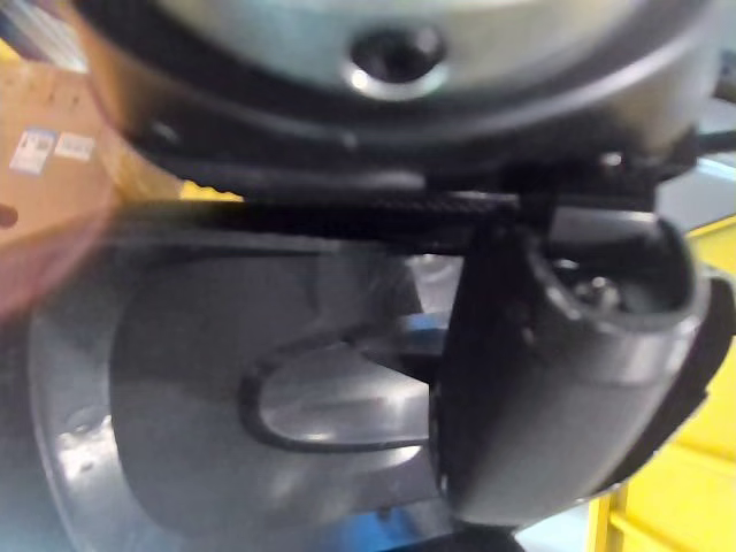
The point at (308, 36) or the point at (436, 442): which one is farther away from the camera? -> The point at (436, 442).
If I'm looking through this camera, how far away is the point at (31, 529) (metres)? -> 0.070 meters.
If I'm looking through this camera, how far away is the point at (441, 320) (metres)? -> 0.093 meters.
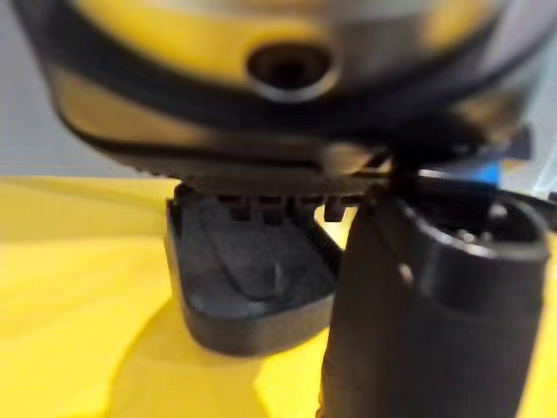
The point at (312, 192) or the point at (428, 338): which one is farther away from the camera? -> The point at (312, 192).
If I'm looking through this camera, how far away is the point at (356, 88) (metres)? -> 0.046 meters.
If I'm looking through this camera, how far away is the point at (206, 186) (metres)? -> 0.081 meters.
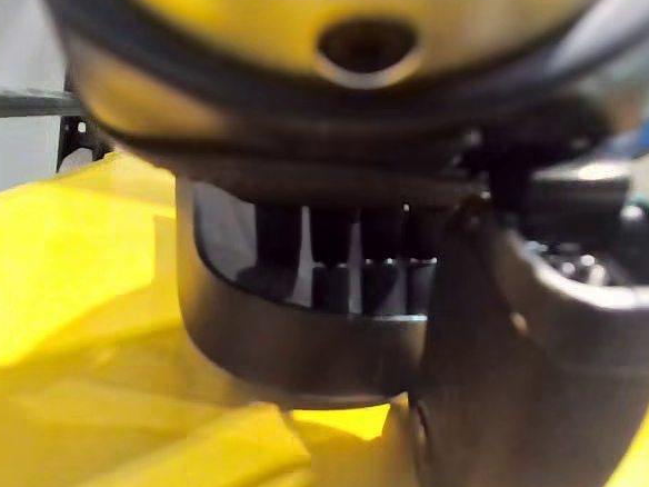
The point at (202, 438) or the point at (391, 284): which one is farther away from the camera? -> The point at (202, 438).
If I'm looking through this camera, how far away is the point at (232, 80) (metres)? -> 0.046 meters.
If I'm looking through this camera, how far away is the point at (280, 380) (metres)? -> 0.093 meters.
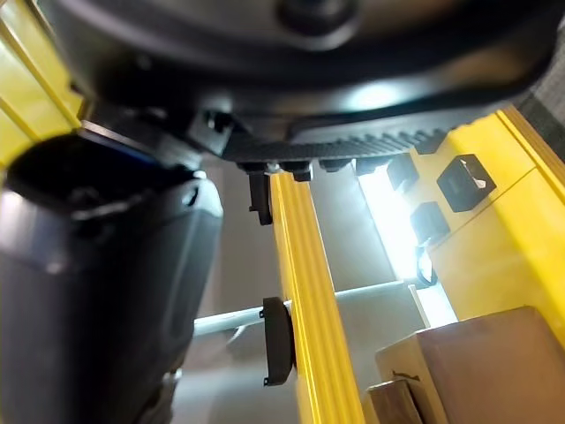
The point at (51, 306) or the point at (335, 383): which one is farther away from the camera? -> The point at (335, 383).
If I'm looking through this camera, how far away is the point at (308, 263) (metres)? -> 0.327 meters.
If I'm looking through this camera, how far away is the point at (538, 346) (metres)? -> 0.518 meters.
